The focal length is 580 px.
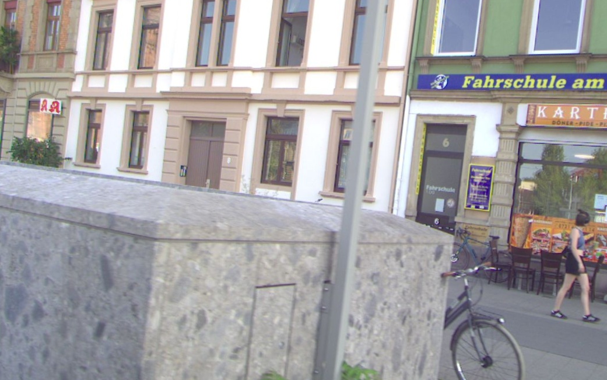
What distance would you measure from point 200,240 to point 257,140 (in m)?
14.8

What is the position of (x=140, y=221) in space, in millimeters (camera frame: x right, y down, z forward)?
(-642, 123, 2369)

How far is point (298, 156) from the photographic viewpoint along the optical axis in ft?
52.7

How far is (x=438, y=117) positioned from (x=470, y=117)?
33.1 inches

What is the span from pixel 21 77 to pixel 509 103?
19.8 m

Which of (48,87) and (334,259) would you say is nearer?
(334,259)

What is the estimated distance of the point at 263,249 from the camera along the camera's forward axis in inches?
108

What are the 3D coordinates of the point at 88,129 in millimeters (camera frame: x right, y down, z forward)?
(-7829, -2099, 22304)

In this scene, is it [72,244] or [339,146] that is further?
[339,146]

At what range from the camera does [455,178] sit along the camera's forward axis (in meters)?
13.6

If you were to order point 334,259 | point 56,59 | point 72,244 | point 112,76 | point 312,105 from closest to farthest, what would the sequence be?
point 72,244 < point 334,259 < point 312,105 < point 112,76 < point 56,59

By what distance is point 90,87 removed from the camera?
22.2 metres

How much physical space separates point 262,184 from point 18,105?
13082 millimetres

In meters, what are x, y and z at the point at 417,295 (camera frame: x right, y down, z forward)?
(0.85, 0.75, 4.19)

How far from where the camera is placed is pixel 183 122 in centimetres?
1892

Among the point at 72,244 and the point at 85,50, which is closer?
the point at 72,244

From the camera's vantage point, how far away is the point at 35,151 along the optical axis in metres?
22.3

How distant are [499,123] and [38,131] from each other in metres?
19.2

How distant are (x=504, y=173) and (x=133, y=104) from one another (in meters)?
13.2

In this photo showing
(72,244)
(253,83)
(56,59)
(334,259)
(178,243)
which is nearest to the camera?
(178,243)

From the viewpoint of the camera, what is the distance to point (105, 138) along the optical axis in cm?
2140

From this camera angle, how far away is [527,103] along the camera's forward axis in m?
12.3

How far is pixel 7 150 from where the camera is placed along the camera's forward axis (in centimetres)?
2513
